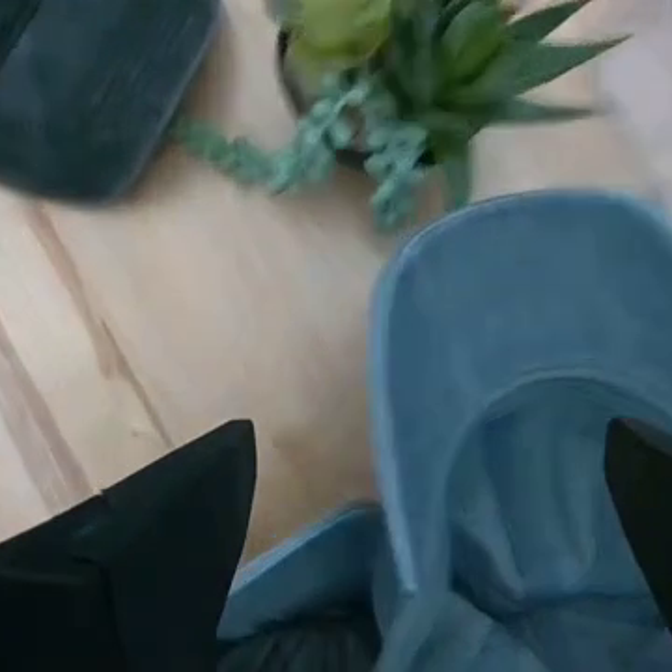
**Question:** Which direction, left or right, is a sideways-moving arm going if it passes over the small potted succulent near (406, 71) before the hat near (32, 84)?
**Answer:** left

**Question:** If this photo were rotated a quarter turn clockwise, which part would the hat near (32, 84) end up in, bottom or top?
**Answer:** top

